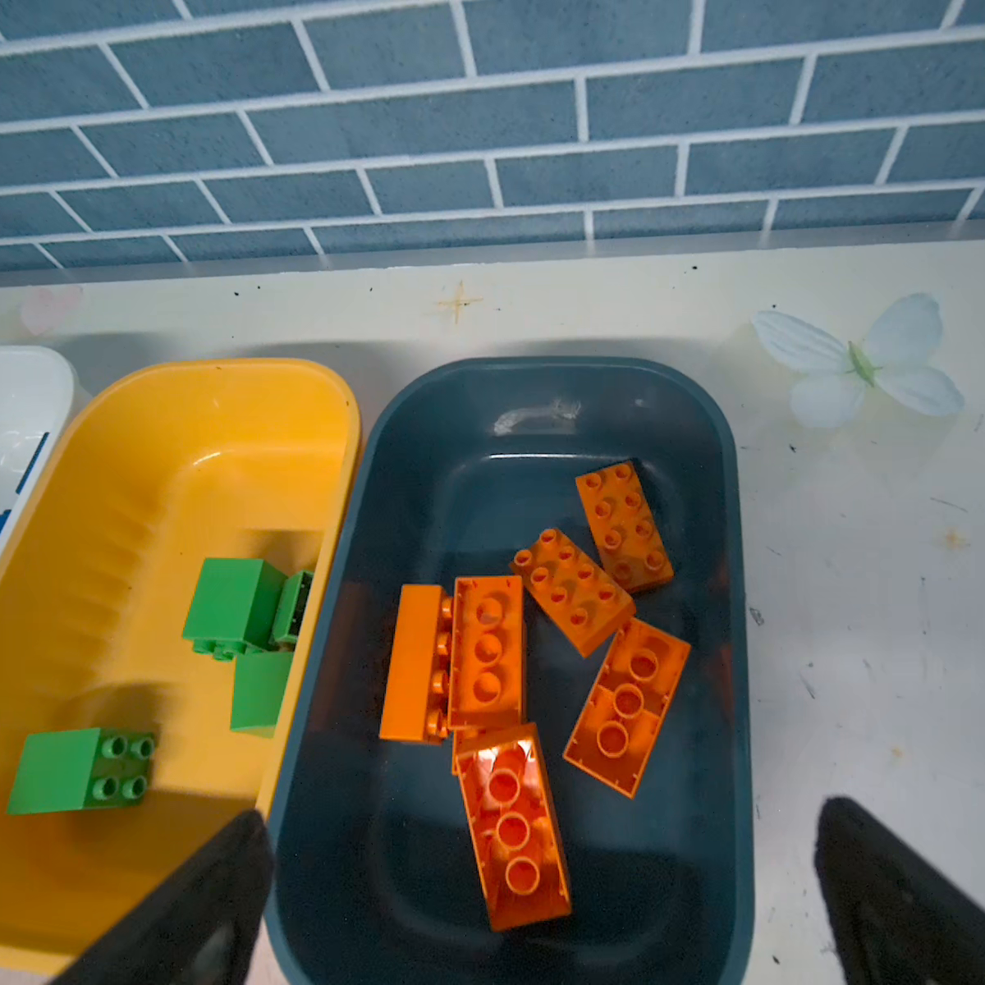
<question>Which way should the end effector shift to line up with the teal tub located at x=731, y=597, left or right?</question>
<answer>right</answer>
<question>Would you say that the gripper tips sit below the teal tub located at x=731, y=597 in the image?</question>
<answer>yes</answer>
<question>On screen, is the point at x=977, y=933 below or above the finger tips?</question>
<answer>below</answer>
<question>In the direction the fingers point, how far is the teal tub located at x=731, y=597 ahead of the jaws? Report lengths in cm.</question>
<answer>10.9 cm</answer>
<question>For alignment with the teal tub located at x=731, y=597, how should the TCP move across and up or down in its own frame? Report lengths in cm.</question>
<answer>7.4 cm right and 3.1 cm down</answer>
